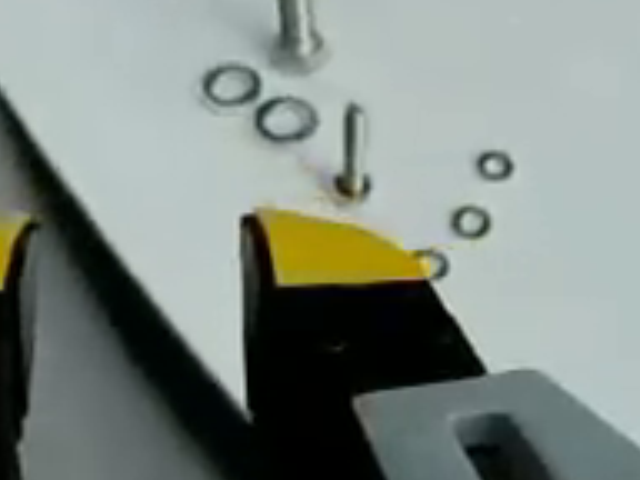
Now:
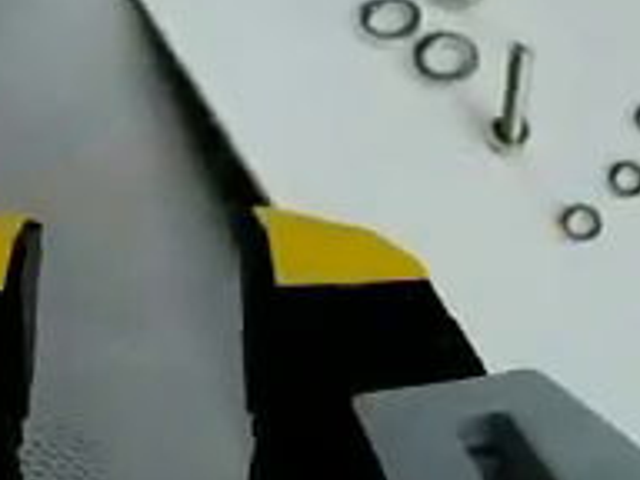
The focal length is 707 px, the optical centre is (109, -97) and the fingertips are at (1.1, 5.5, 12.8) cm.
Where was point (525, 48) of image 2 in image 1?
[359, 108]
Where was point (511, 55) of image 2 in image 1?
[347, 115]
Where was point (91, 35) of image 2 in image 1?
out of view
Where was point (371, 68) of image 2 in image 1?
[214, 132]
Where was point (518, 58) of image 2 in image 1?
[353, 118]
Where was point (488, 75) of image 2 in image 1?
[327, 135]
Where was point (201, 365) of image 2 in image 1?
[82, 433]
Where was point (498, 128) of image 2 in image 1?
[339, 183]
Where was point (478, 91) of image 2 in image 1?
[317, 151]
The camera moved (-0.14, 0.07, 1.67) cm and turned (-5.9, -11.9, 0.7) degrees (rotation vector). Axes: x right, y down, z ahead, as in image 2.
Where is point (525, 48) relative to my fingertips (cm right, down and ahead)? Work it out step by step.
Same point in image 1: (359, 108)
Lens distortion: too large to triangulate
Depth by eye ≈ 23.7 cm
Right of the camera ≈ 16.2 cm
Down from the camera ≈ 5.7 cm
Offset = (right, down, depth) - fingertips = (16.2, 5.7, 23.7) - (1.1, 5.5, 12.8) = (15.1, 0.2, 10.9) cm
Between the fingers? no
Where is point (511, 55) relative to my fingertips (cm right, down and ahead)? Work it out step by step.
Same point in image 1: (347, 115)
Lens distortion: too large to triangulate
Depth by eye ≈ 23.9 cm
Right of the camera ≈ 15.7 cm
Down from the camera ≈ 5.9 cm
Offset = (right, down, depth) - fingertips = (15.7, 5.9, 23.9) - (1.1, 5.5, 12.8) = (14.6, 0.4, 11.1) cm
Between the fingers? no
